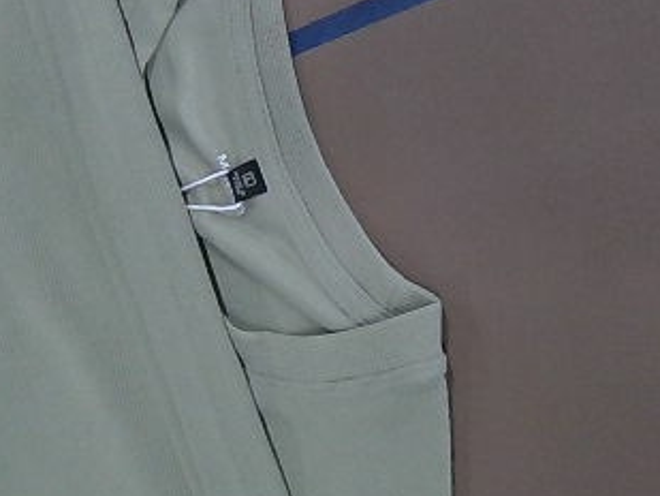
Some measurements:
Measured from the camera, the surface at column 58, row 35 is 43.6 centimetres away.
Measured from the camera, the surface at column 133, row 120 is 41.7 centimetres away.
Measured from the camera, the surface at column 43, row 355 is 44.4 centimetres away.
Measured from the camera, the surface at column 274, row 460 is 39.6 centimetres away.
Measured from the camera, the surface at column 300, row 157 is 38.7 centimetres away.
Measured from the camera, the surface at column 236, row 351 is 40.0 centimetres away.
